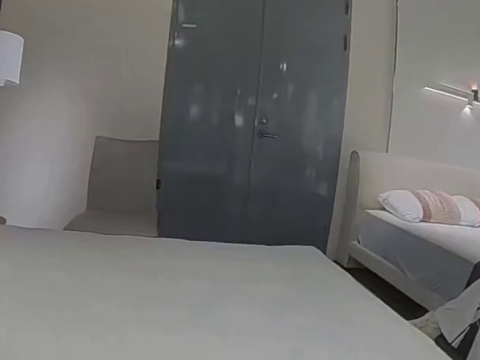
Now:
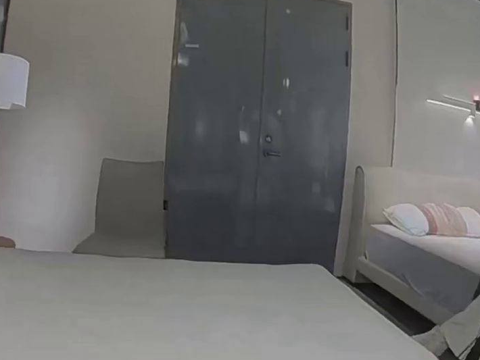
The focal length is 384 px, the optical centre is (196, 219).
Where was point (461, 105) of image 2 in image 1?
[459, 94]
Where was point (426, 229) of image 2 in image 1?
[420, 215]
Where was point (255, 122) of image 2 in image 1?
[251, 105]
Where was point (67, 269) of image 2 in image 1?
[60, 249]
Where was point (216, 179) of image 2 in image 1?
[211, 160]
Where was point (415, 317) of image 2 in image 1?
[407, 303]
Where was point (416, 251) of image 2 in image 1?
[409, 237]
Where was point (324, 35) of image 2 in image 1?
[323, 19]
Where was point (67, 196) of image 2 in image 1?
[60, 176]
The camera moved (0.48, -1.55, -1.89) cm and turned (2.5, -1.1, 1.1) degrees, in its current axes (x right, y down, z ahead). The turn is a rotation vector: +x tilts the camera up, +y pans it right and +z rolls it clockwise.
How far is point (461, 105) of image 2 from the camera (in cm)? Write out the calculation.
Same point in image 1: (459, 94)
Lens distortion: too large to triangulate
Estimated depth ≈ 294.0 cm
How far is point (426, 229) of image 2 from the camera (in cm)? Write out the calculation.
Same point in image 1: (420, 215)
Lens distortion: too large to triangulate
Estimated depth ≈ 243.6 cm
